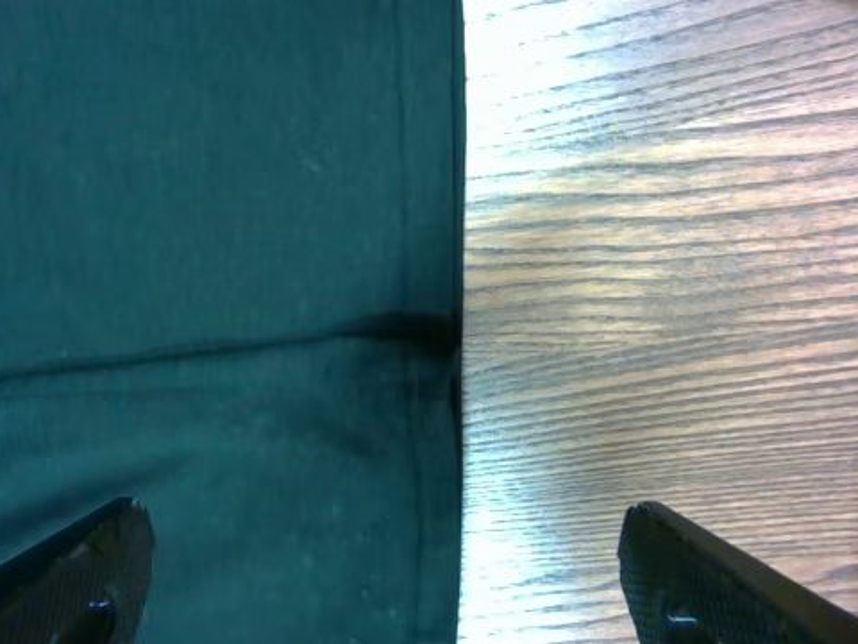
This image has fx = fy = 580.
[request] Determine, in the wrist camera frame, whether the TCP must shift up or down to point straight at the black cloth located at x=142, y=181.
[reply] Up.
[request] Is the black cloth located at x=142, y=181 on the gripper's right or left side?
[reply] Left.
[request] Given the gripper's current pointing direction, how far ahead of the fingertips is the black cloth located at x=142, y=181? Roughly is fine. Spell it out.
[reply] Fourteen centimetres.
